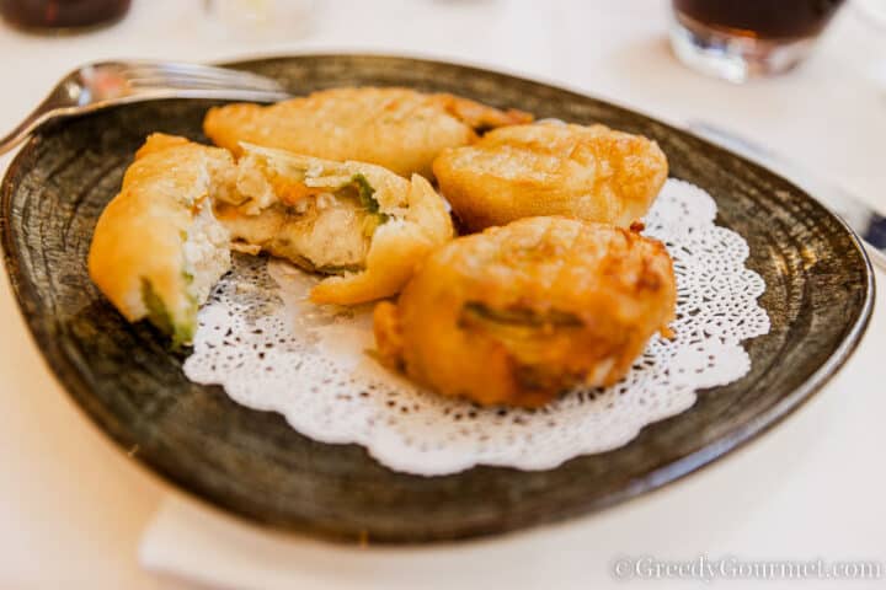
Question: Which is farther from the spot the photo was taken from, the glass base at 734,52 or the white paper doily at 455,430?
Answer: The glass base.

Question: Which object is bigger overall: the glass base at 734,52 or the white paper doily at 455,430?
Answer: The white paper doily.

